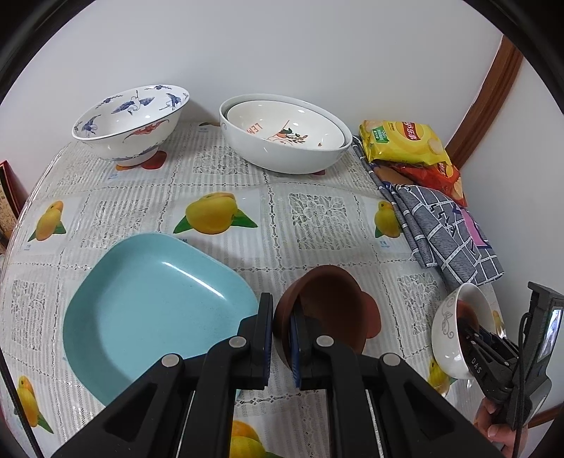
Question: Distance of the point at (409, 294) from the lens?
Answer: 23 centimeters

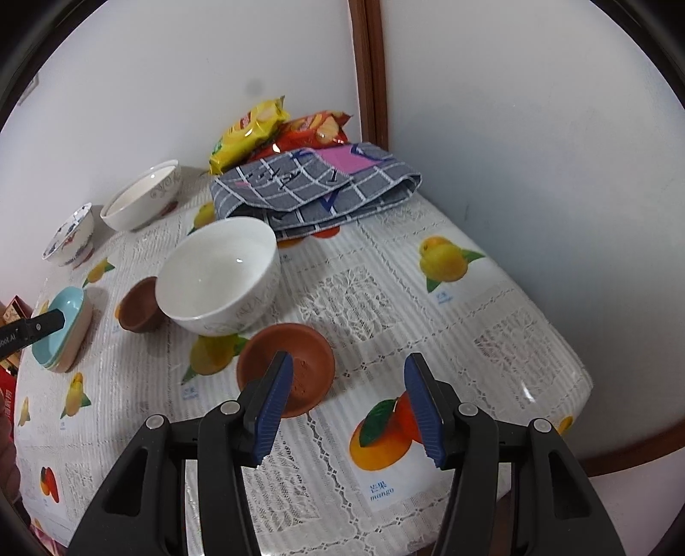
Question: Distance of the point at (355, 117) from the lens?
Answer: 56 centimeters

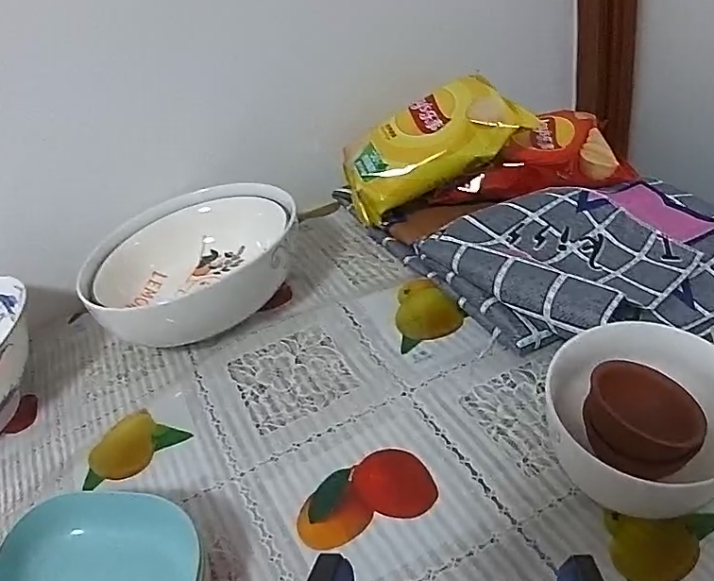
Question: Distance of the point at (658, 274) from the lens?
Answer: 40 centimeters

